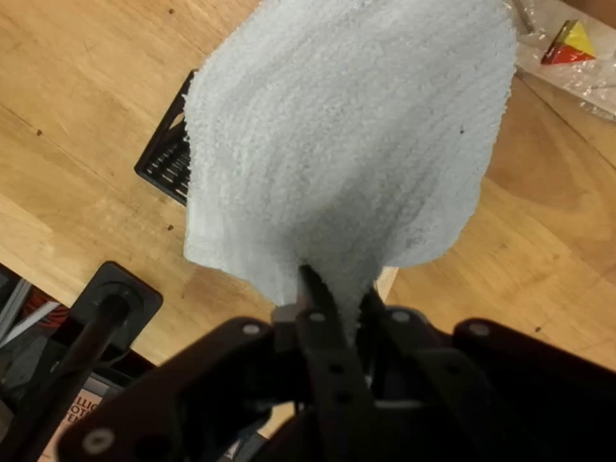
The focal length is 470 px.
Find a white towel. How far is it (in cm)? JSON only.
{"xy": [346, 98], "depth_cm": 14.5}
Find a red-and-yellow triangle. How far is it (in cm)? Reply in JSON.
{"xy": [571, 47], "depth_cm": 36.8}
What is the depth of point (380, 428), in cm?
7.9
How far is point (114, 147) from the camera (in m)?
0.450
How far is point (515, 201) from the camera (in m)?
0.441
